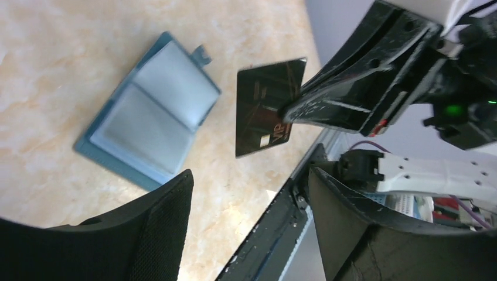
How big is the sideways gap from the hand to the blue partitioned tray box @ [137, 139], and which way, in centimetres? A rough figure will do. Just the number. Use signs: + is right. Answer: -11
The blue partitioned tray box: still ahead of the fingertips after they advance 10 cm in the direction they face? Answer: no
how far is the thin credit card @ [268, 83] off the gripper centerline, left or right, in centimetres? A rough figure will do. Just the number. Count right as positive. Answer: 1
